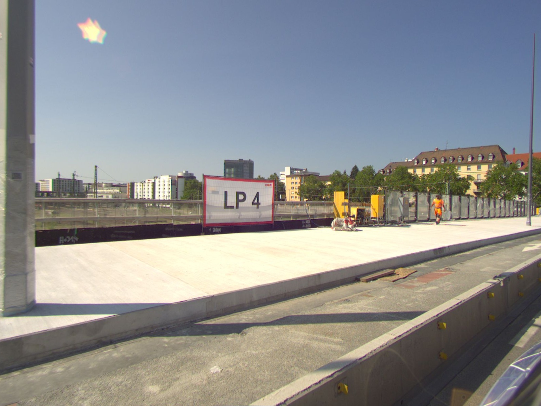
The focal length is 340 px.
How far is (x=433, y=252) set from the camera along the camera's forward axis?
978 cm

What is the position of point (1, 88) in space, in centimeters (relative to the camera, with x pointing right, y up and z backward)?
(-301, 124, -358)

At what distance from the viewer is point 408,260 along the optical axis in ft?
28.5

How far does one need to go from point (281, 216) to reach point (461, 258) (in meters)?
6.81

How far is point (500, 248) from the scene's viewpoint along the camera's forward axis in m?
11.9

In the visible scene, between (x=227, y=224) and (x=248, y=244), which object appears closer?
(x=248, y=244)

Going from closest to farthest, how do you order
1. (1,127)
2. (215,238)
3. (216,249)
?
1. (1,127)
2. (216,249)
3. (215,238)

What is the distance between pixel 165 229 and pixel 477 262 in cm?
878

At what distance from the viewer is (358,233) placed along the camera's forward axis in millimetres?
12792

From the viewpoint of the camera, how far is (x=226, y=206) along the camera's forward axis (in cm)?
1223

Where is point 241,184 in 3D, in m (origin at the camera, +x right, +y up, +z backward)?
(-1.11, 0.69, -12.71)

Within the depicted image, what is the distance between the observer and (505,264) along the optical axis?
27.6ft

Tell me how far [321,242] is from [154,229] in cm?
519

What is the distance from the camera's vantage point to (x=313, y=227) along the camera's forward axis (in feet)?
47.2

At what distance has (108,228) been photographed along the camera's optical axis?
9531 mm

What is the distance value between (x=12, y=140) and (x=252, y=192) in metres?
9.68

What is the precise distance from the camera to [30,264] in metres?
5.95

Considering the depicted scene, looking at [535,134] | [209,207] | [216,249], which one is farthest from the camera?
[535,134]

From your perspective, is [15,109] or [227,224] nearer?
[15,109]

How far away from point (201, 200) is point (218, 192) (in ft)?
2.40

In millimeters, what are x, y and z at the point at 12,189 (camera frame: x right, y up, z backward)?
(-2906, 148, -3610)

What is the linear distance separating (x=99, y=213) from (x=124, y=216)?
0.73 meters

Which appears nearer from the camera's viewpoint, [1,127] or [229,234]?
[1,127]
